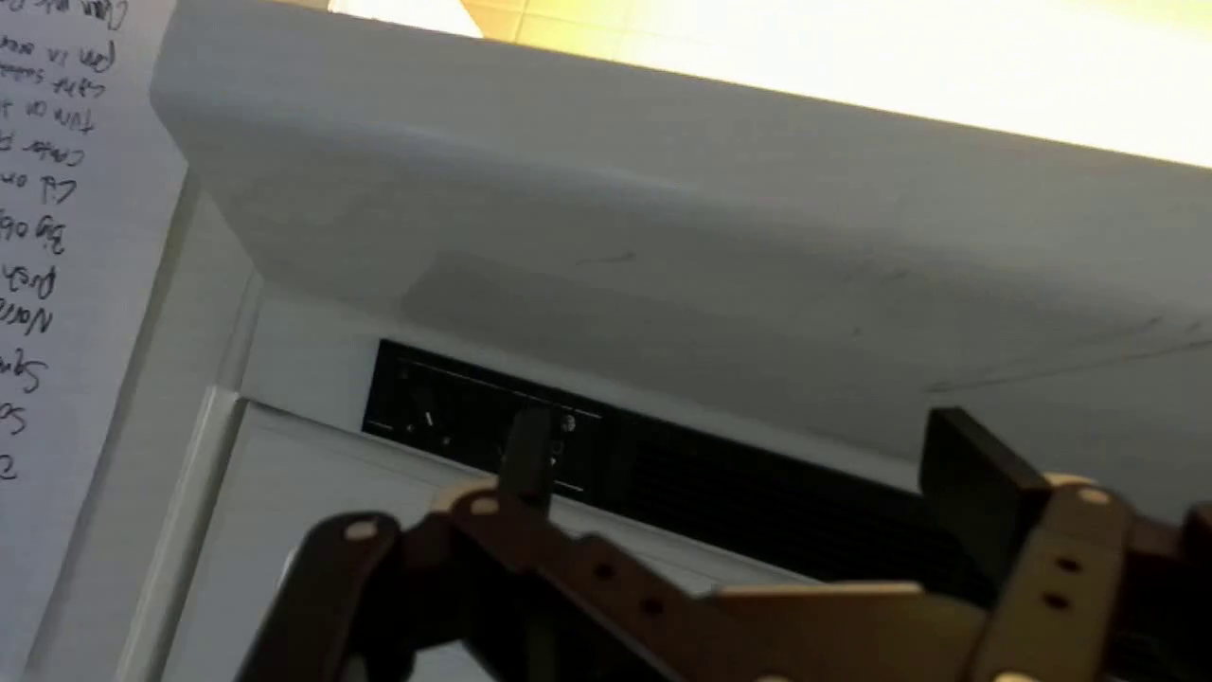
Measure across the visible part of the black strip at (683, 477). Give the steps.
Real size ≈ 4.9 cm
Endpoints: (668, 530), (697, 432)
Size in the image = √((697 − 668)² + (530 − 432)²) = 102 px
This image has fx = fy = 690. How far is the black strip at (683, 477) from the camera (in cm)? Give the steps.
Depth = focal length × real size / size in the image = 690 × 4.9 / 102 = 33.1 cm
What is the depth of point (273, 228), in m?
0.301
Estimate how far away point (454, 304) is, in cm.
31.2
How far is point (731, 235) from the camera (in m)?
0.198
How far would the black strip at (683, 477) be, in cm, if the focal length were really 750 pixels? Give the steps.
Depth = focal length × real size / size in the image = 750 × 4.9 / 102 = 36.0 cm
